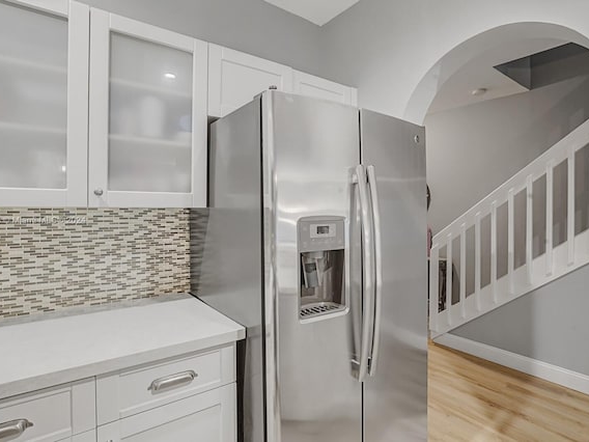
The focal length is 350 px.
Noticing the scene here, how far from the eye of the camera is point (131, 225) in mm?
1778

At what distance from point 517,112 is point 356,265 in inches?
127

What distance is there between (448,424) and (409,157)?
171cm

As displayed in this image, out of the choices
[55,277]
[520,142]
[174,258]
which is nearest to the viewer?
[55,277]

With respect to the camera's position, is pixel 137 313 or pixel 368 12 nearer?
pixel 137 313

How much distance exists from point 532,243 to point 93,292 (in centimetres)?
337

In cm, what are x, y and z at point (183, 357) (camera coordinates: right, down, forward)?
(-41, 50, 127)

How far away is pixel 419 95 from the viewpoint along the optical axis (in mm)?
2001

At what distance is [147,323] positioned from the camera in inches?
57.7

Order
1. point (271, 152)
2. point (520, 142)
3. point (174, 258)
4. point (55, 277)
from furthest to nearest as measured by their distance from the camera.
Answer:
point (520, 142) → point (174, 258) → point (55, 277) → point (271, 152)

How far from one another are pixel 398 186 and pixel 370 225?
30 centimetres

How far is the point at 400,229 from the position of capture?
5.25 ft

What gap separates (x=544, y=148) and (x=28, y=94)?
13.1ft

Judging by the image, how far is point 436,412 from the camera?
2343 mm

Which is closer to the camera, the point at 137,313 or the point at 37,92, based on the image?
the point at 37,92

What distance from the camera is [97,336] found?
4.29 feet

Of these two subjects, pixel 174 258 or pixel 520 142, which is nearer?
pixel 174 258

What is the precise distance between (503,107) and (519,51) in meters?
1.23

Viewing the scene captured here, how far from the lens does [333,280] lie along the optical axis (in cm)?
145

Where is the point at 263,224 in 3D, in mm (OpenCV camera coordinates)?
(-113, 13, 1275)

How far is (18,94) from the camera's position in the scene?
4.06ft

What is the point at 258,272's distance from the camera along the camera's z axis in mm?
1300

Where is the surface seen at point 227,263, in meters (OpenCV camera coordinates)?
(-0.30, 0.19, 1.54)
